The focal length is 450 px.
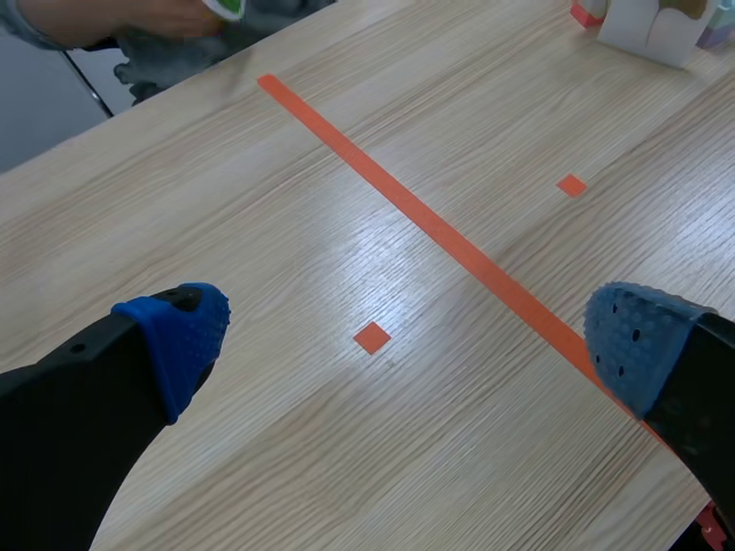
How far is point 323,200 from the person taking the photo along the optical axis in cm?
39.4

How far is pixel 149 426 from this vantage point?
0.285 ft

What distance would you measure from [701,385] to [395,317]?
0.260 metres

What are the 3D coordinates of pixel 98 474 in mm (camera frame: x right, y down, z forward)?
(-45, 32, 74)

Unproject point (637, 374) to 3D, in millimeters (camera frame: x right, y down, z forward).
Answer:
(54, 18, 91)

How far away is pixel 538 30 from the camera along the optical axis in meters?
0.474

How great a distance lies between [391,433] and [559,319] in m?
0.143

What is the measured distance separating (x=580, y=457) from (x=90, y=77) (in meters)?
0.858

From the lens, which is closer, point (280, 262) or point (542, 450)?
point (542, 450)

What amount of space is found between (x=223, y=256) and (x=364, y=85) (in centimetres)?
23.1

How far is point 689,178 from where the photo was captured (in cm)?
36.5

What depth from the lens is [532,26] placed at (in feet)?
1.566

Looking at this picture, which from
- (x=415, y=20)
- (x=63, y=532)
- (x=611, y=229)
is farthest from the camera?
(x=415, y=20)

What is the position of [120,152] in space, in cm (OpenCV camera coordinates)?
(-25.4, -13.4, 45.1)

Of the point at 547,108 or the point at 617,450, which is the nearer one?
the point at 617,450

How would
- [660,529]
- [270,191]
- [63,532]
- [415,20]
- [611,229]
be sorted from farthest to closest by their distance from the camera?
[415,20]
[270,191]
[611,229]
[660,529]
[63,532]

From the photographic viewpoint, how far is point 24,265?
1.292 ft

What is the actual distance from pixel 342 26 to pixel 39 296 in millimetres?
415

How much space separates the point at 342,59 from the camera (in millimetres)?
484

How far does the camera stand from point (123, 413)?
7.9 centimetres

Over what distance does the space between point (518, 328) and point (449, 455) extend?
0.330ft

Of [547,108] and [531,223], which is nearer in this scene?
[531,223]

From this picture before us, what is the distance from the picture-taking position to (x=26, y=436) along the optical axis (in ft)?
0.201
